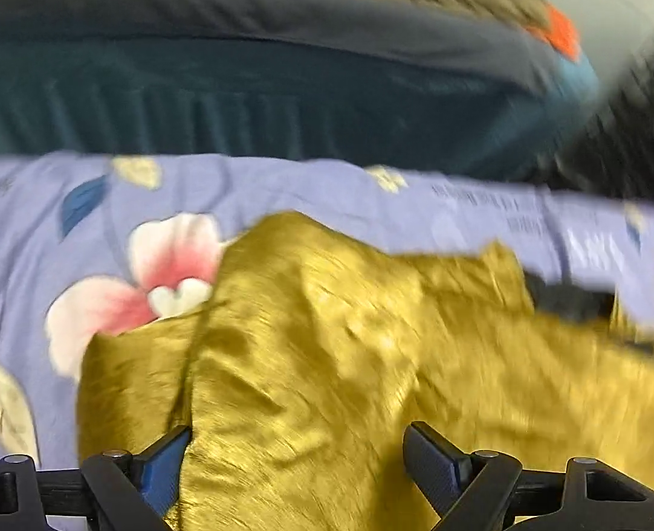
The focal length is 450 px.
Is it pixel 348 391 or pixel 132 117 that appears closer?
pixel 348 391

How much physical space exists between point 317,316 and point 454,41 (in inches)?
23.53

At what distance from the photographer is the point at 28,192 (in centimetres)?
26.2

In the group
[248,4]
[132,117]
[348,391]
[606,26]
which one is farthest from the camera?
[606,26]

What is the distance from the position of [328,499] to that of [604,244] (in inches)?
17.42

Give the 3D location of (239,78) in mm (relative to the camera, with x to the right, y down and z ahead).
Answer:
(-138, -309, 688)

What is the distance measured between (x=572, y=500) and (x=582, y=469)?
1.8cm

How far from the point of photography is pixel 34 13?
557mm

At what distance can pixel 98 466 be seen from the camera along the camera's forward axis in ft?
0.279

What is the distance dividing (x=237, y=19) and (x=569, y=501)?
27.66 inches

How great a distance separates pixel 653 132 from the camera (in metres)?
1.031

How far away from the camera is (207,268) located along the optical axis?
0.884 ft

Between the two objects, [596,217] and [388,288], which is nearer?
[388,288]

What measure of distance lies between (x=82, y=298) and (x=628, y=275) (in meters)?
0.510

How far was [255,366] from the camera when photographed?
16.1 cm

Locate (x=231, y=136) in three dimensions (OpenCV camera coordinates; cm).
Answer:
(-16.9, -23.5, 78.2)

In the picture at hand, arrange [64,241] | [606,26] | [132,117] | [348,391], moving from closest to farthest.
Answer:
[348,391]
[64,241]
[132,117]
[606,26]

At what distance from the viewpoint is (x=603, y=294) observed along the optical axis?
13.46 inches

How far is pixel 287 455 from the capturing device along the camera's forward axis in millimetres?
147

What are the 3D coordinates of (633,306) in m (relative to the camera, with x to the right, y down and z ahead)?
(0.323, 0.032, 0.394)

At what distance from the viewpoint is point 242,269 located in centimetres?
18.8

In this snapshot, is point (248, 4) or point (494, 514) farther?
point (248, 4)

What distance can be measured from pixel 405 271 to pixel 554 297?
0.183m
